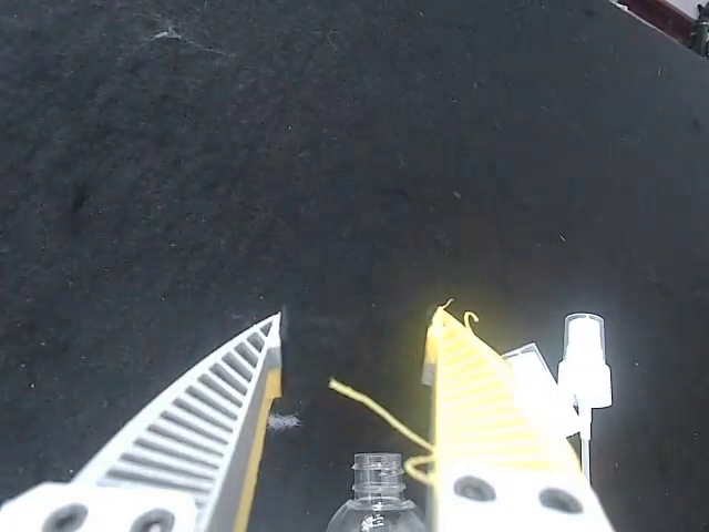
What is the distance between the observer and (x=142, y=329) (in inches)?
7.98

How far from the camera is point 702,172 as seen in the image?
0.319m

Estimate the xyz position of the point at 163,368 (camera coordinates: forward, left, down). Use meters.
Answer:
(0.200, 0.071, 0.044)

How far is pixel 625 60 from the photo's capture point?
334mm

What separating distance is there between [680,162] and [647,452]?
0.183 metres

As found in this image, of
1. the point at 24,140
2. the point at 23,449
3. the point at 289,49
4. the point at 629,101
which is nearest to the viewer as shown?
the point at 23,449

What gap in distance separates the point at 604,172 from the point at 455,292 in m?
0.130

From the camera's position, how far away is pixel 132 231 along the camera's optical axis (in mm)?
214

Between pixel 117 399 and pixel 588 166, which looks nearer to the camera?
pixel 117 399

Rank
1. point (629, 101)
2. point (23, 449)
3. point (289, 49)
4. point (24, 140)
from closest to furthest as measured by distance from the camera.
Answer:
point (23, 449) < point (24, 140) < point (289, 49) < point (629, 101)

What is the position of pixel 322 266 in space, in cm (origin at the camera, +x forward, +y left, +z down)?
(23.1, 0.9, 0.4)

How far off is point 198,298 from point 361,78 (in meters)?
0.147

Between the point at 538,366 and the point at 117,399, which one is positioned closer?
the point at 117,399

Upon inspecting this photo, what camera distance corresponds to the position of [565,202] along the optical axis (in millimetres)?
281

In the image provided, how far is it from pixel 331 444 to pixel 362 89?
18.0 centimetres

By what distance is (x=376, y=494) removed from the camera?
186 mm

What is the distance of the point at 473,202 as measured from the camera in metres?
0.265

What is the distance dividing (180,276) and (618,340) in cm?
21.9

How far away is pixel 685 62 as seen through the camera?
351 millimetres

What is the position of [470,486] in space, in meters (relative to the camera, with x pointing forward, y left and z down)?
(0.078, -0.020, 0.035)

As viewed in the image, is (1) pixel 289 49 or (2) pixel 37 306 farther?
(1) pixel 289 49

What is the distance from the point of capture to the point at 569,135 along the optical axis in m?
0.299

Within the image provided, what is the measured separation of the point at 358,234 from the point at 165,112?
107mm
